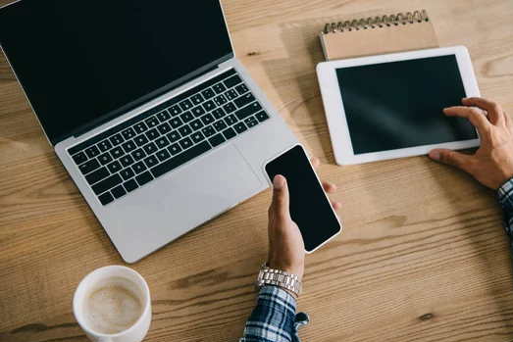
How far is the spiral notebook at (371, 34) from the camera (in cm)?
96.0
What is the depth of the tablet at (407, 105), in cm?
90.8
